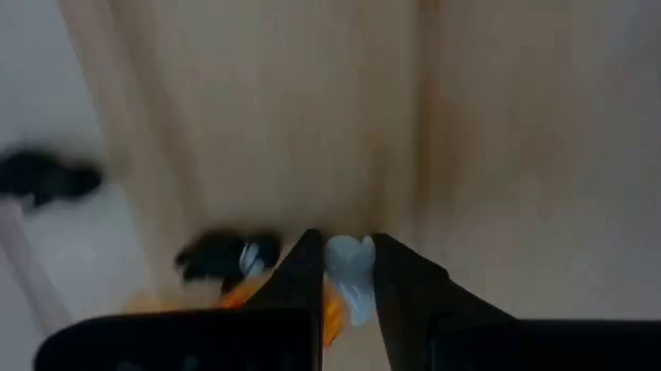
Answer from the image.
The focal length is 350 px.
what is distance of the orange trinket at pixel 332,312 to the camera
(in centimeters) Estimated at 11.1 centimeters.
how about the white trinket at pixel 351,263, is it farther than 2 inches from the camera Yes
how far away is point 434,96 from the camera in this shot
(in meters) I'd say 0.092 meters.
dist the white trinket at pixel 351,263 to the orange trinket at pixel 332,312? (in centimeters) ~2.1 centimeters
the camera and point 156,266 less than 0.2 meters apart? Yes
